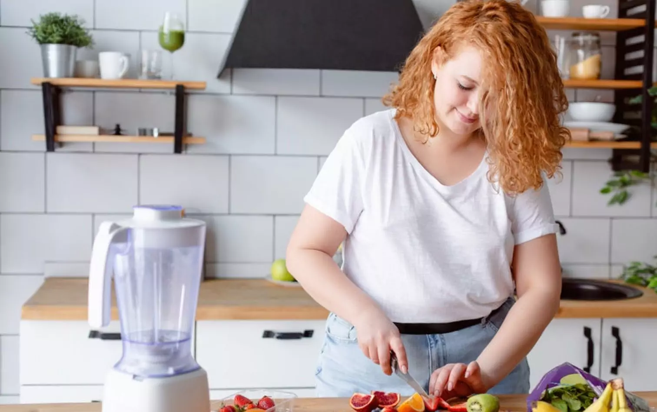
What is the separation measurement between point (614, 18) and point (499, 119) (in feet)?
5.37

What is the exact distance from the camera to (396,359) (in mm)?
1228

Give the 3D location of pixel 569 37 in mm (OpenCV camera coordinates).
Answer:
(844, -591, 2748)

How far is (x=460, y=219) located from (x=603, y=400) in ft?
1.42

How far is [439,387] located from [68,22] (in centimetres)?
175

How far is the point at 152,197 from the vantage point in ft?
8.54

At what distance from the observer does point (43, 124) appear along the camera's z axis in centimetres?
254

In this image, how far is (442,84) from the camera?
4.33ft

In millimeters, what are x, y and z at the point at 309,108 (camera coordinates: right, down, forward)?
(-65, -327, 2645)

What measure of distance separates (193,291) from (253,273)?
5.07ft

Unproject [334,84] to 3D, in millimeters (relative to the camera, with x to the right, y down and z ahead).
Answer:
(20, -409, 2652)

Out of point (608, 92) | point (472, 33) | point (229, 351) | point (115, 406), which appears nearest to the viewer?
point (115, 406)

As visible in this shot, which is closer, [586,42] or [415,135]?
[415,135]

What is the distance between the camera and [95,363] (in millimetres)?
2188

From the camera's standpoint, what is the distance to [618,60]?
9.00ft

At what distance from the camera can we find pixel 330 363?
1.43 metres

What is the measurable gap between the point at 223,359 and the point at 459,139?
1099 millimetres

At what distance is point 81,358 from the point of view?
2180 mm

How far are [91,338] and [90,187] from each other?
0.60 m

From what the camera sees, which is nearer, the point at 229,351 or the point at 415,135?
the point at 415,135

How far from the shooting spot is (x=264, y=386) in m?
2.23

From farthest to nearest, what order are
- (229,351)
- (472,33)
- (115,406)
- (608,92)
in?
(608,92), (229,351), (472,33), (115,406)

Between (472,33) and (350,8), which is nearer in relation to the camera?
(472,33)
